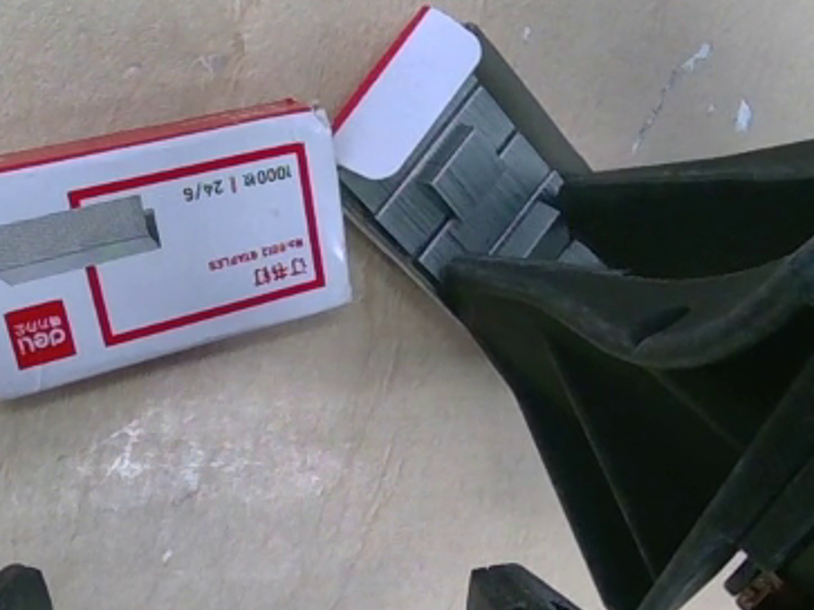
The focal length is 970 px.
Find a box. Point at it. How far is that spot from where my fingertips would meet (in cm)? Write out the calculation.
Where the fingertips would meet: pixel (268, 587), depth ≈ 14.8 cm
Box: pixel (142, 241), depth ≈ 16.4 cm
Ahead = object depth - fingertip depth = 16.4 - 14.8 = 1.6 cm
Right of the fingertips ≈ -2.2 cm
Down from the fingertips ≈ -5.6 cm
Total distance = √(ahead² + right² + down²) = √(1.6² + (-2.2)² + (-5.6)²) = 6.2 cm
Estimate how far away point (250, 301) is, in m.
0.176
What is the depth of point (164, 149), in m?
0.162
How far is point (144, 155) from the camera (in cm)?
16.1
